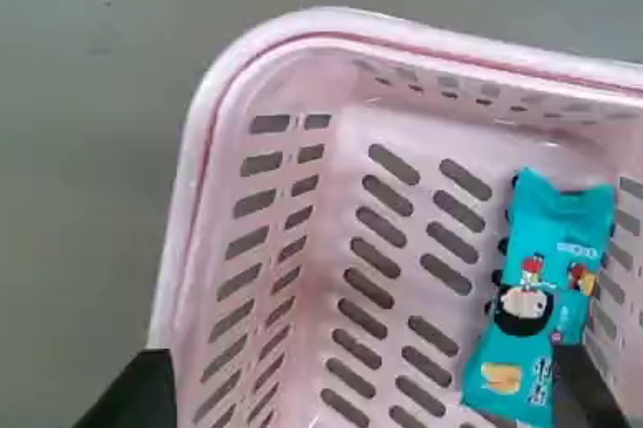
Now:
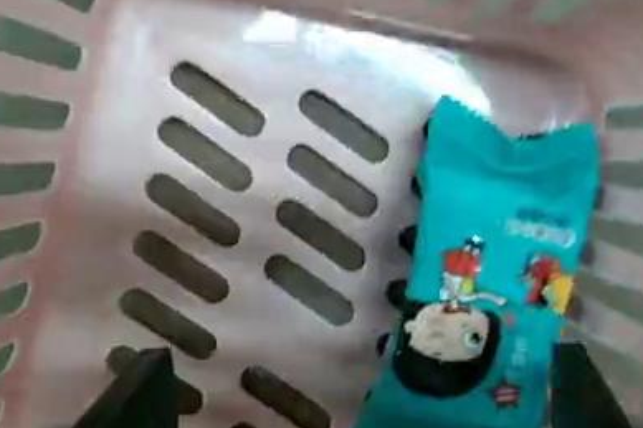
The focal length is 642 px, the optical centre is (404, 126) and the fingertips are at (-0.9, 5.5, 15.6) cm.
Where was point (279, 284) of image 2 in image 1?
[428, 270]
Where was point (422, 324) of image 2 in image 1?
[510, 298]
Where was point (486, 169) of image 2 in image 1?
[548, 211]
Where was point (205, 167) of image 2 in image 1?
[388, 203]
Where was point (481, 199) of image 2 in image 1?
[545, 229]
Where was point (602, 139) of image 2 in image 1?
[616, 193]
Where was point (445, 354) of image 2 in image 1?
[522, 314]
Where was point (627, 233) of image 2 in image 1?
[619, 253]
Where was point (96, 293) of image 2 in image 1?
[331, 270]
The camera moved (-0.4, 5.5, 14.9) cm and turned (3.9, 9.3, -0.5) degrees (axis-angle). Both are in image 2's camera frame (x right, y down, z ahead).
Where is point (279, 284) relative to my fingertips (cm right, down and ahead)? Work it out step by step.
Match in image 1: (428, 270)
Lens distortion: too large to triangulate
Depth by eye ~ 20.5 cm
Right of the camera = (x - centre x) * depth / focal length = (279 - 404) * 20.5 / 642 = -4.0 cm
Down from the camera = (y - centre y) * depth / focal length = (284 - 126) * 20.5 / 642 = 5.0 cm
Offset = (right, down, depth) - fingertips = (-4.0, 5.0, 20.5) - (-0.9, 5.5, 15.6) = (-3.1, -0.5, 4.9) cm
Between the fingers? no
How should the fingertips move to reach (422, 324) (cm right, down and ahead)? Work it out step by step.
Match in image 1: (510, 298)
Lens distortion: small, but the point shifts too little to triangulate reliably
Depth by eye ~ 17.6 cm
Right of the camera = (x - centre x) * depth / focal length = (422 - 404) * 17.6 / 642 = 0.5 cm
Down from the camera = (y - centre y) * depth / focal length = (324 - 126) * 17.6 / 642 = 5.4 cm
Offset = (right, down, depth) - fingertips = (0.5, 5.4, 17.6) - (-0.9, 5.5, 15.6) = (1.4, -0.1, 2.0) cm
Between the fingers? no
